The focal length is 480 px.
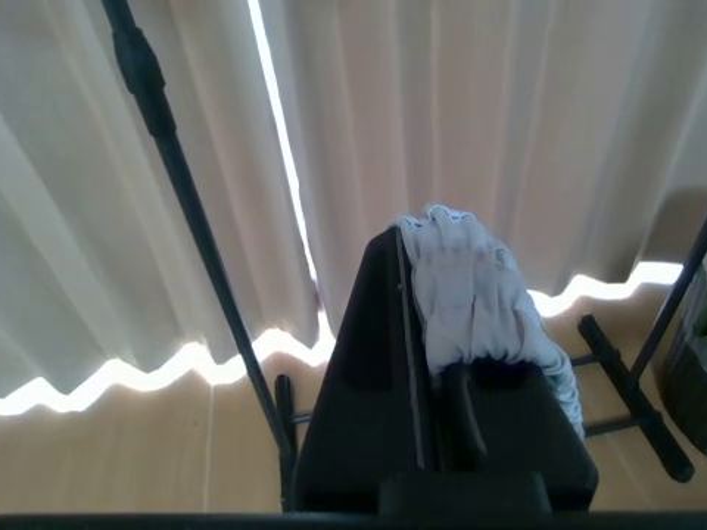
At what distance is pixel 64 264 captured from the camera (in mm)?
913

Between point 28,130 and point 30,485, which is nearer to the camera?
point 28,130

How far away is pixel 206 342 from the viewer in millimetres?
1056

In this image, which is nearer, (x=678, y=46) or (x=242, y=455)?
(x=678, y=46)

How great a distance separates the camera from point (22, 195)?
2.622ft

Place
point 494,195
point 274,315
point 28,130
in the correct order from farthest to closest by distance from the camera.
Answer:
point 274,315 → point 494,195 → point 28,130

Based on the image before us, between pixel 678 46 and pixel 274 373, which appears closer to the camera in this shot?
pixel 678 46

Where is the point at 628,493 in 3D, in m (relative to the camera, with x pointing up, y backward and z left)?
(-0.422, -0.835, -0.506)

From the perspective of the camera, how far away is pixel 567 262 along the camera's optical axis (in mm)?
1071

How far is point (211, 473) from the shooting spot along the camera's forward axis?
954 mm

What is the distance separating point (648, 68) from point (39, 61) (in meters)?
0.959

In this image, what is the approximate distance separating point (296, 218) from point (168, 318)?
15.65 inches

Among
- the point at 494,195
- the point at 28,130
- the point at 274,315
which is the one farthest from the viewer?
the point at 274,315

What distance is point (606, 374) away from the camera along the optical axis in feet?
3.299

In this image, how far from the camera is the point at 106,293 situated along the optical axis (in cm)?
94.5

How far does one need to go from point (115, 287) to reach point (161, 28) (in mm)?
502

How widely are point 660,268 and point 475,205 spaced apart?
1.937 ft

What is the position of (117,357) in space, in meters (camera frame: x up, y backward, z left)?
(-0.212, -1.113, 0.541)

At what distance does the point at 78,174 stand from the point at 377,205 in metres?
0.507

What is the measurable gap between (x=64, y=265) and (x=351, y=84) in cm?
63.4

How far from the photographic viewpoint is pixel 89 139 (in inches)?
29.79

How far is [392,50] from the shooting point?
70.3 centimetres

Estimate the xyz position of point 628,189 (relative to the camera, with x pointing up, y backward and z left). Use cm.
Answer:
(16.2, -97.6, -58.7)
